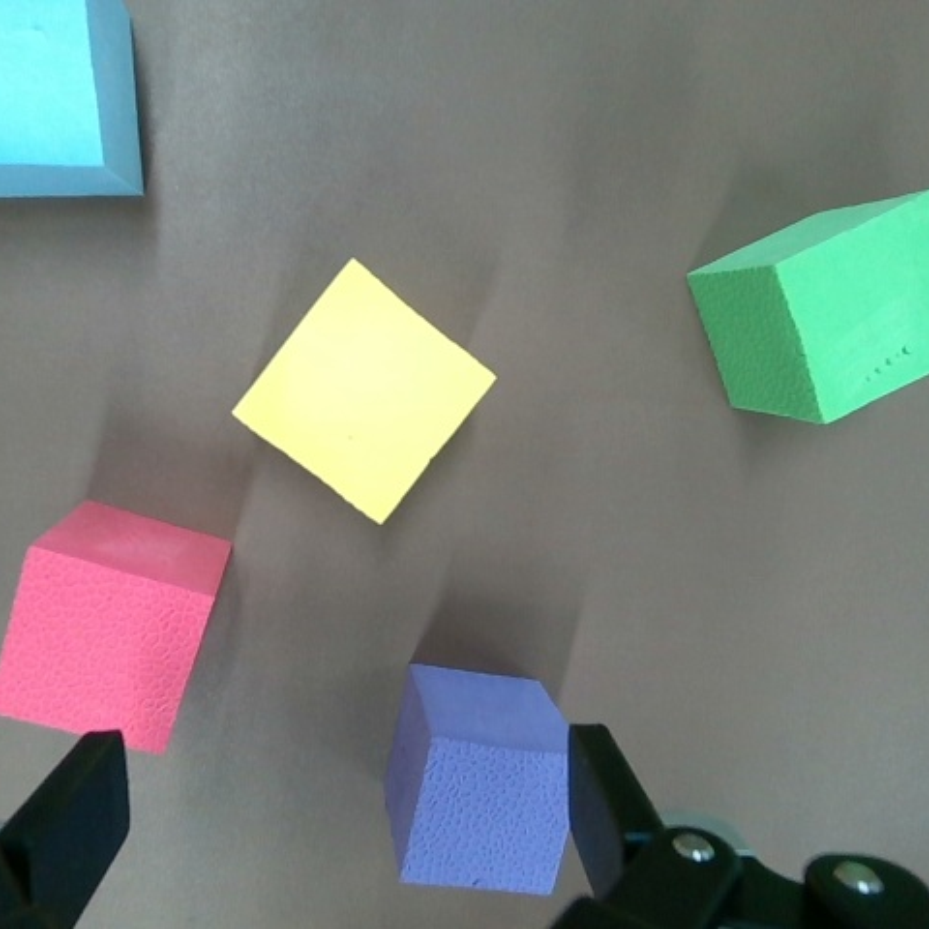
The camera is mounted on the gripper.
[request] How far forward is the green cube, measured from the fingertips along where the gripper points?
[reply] approx. 9.7cm
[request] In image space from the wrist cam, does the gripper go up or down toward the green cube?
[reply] up
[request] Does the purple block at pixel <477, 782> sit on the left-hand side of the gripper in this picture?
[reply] no
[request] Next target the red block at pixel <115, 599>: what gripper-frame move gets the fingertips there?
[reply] left by 7.9cm / up by 0.8cm / forward by 7.9cm
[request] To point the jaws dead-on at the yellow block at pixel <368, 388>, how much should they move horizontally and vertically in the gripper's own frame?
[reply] right by 0.3cm / up by 7.6cm
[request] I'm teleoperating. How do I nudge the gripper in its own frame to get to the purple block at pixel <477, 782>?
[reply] right by 4.0cm / down by 6.6cm / forward by 9.8cm
